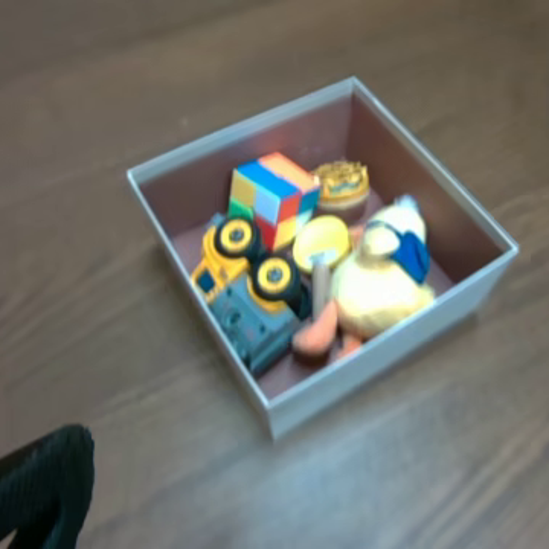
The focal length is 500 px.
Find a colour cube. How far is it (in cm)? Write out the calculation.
Location: (276, 189)
Endpoints: (238, 166), (303, 223)
Size in pixels = sqrt((303 - 238)^2 + (223 - 166)^2) = 86 px
Actual size ≈ 6.7 cm
Depth = focal length * actual size / size in pixels = 500 * 6.7 / 86 = 39.0 cm
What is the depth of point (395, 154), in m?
0.393
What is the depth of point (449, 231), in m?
0.382
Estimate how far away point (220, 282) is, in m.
0.343
